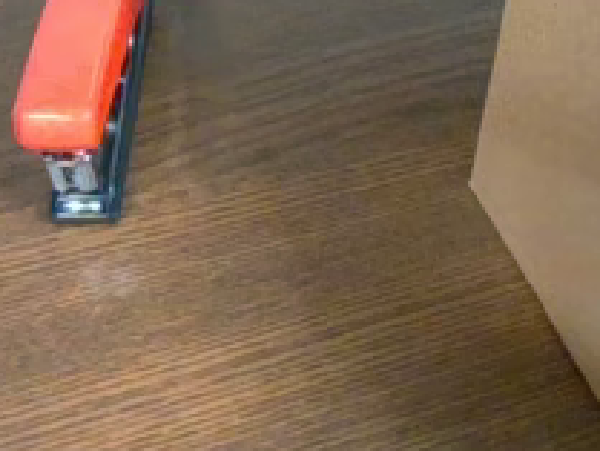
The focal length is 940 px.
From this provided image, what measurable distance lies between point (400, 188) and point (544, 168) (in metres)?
0.057

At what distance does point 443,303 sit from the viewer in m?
0.242

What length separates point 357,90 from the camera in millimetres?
292

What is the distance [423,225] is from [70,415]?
0.342ft

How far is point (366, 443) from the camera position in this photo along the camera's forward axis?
0.713 ft

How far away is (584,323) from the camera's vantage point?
219 mm

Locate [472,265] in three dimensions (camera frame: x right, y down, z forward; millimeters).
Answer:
(47, 11, 249)

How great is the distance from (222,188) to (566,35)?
0.111m

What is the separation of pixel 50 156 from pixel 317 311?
3.00 inches

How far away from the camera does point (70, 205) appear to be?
254 millimetres

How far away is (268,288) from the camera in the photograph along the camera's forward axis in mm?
246

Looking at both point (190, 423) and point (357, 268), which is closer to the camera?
point (190, 423)

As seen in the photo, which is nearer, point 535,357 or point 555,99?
point 555,99

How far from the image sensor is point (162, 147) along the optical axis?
0.277 m

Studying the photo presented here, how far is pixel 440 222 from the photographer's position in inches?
10.19

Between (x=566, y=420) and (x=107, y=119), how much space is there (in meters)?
0.134

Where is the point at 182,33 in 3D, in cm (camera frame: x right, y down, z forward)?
(-3.6, -6.0, 30.7)

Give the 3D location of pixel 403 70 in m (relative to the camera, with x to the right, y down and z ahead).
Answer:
(0.034, -0.049, 0.297)

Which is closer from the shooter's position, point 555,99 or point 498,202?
point 555,99

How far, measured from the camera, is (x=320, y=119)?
0.284 meters

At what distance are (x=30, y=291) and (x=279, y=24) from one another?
121mm
